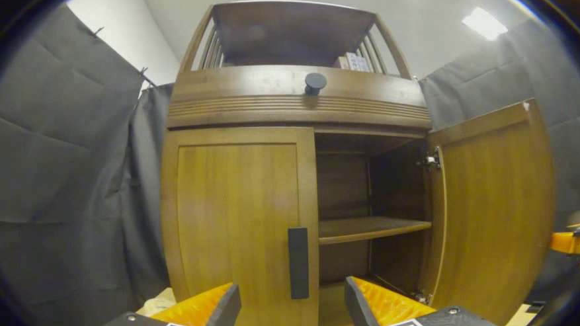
* **farther object (pixel (x=122, y=260) | pixel (x=321, y=317)):** Pixel (x=122, y=260).
* **pixel (x=184, y=88) or pixel (x=366, y=306) farther away:** Pixel (x=184, y=88).
* **distance from pixel (x=184, y=88) to pixel (x=305, y=63):** 66 cm.
* **real distance pixel (x=122, y=260) to pixel (x=275, y=106):** 124 cm.
* **distance camera to pixel (x=389, y=217):** 55 cm.
